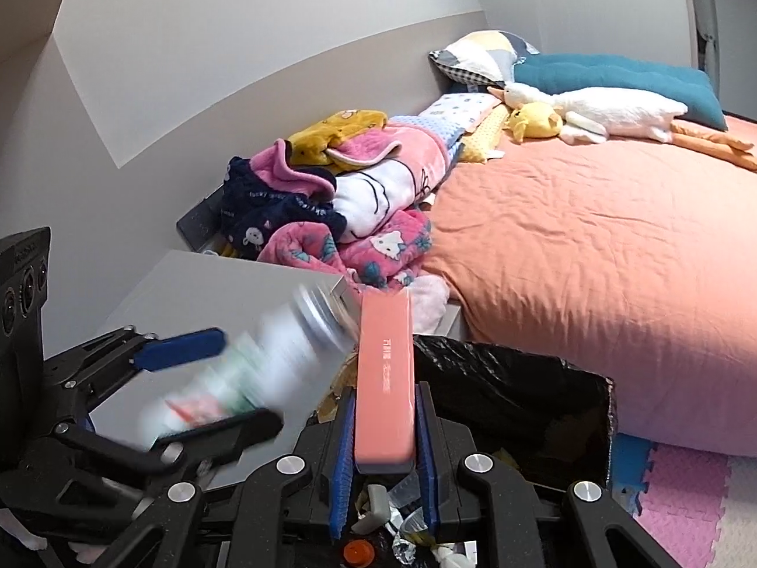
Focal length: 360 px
toward the bin at <531, 381>, the camera-relative depth direction for the pink box at <386, 369>: farther
To get to the spot where the bin at <531, 381> is, the orange cap at <358, 553> should go, by the camera's axes, 20.0 centimeters right, 26.8 centimeters up and 5.3 centimeters back.
Horizontal move in the image needed to bring the pink box at <386, 369> to the bin at <531, 381>: right.
